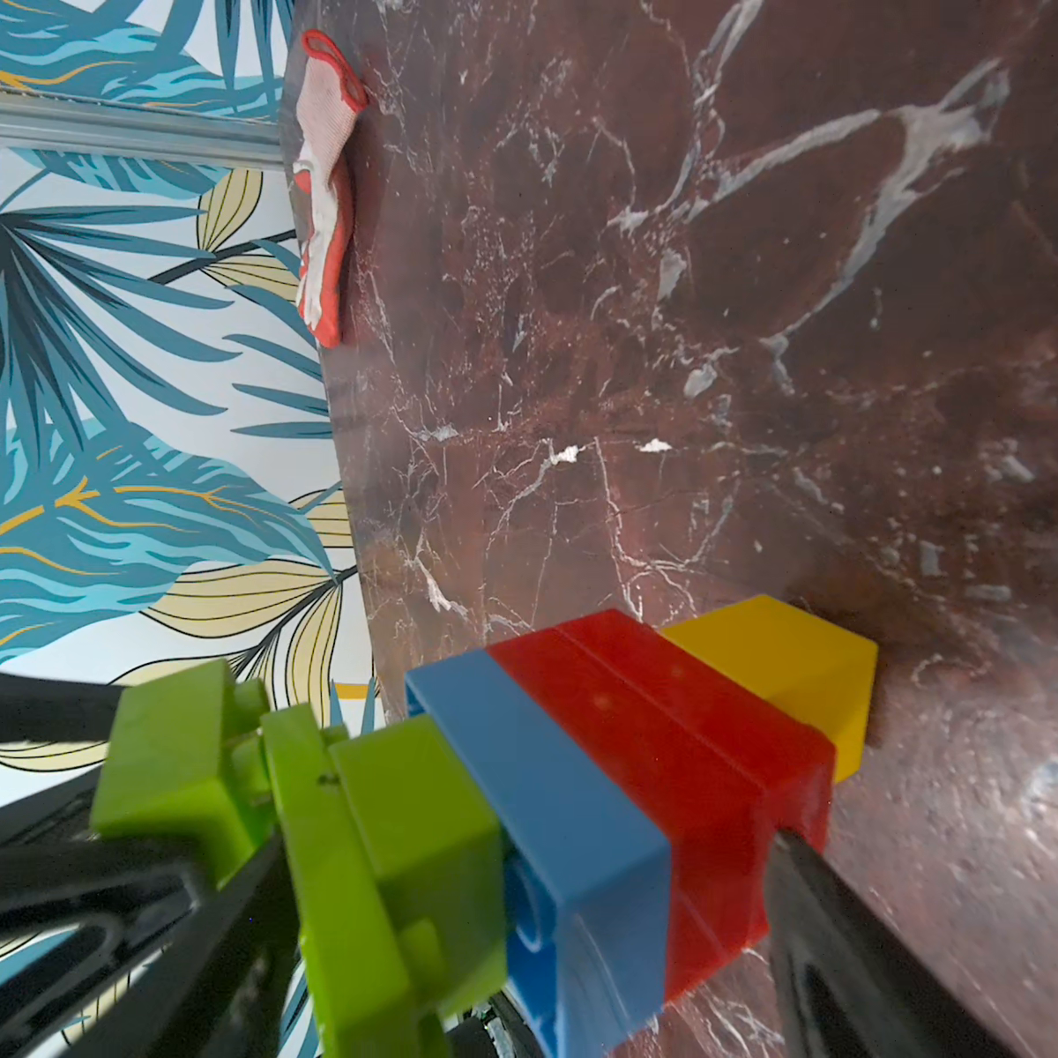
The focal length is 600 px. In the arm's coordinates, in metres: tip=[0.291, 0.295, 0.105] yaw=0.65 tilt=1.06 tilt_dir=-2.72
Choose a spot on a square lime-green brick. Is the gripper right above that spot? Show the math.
Square lime-green brick: at (183, 780)
Spot straight below the gripper: (810, 731)
Offset right in the picture ≈ -0.033 m
Offset up in the picture ≈ 0.010 m (measured in the arm's xy plane; from this camera angle, the point appears below the landing spot)
Picture right, in the arm's axes = (cos(yaw), sin(yaw)) = (cos(0.65), sin(0.65)) = (0.796, 0.605)
Picture up, in the arm's axes = (-sin(yaw), cos(yaw)) = (-0.605, 0.796)
Move = offset right * picture right + offset up * picture up = -0.033 * (0.796, 0.605) + 0.010 * (-0.605, 0.796) = (-0.032, -0.012) m
New position = tip + move = (0.291, 0.295) + (-0.032, -0.012) = (0.259, 0.283) m
Distance to move = sqrt((-0.032)^2 + (-0.012)^2) = 0.034 m
Lined up (within 0.02 m)? 0.034 >= 0.02, so no
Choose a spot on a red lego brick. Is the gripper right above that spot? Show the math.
Red lego brick: at (695, 795)
Spot straight below the gripper: (810, 731)
Offset right in the picture ≈ 0.011 m (measured in the arm's xy plane; from this camera angle, the point appears left of the landing spot)
Offset up in the picture ≈ 0.010 m (measured in the arm's xy plane; from this camera angle, the point appears below the landing spot)
Picture right, in the arm's axes = (cos(yaw), sin(yaw)) = (cos(0.65), sin(0.65)) = (0.796, 0.605)
Picture up, in the arm's axes = (-sin(yaw), cos(yaw)) = (-0.605, 0.796)
Move = offset right * picture right + offset up * picture up = 0.011 * (0.796, 0.605) + 0.010 * (-0.605, 0.796) = (0.003, 0.015) m
New position = tip + move = (0.291, 0.295) + (0.003, 0.015) = (0.294, 0.310) m
Distance to move = sqrt(0.003^2 + 0.015^2) = 0.015 m
Lined up (within 0.02 m)? 0.015 < 0.02, so yes
